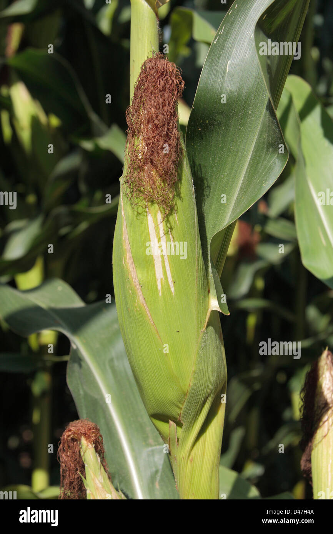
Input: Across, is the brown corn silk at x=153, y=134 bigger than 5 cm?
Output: no
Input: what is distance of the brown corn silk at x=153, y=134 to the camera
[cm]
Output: 43.1 cm
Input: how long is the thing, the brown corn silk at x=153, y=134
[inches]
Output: 4.1 in
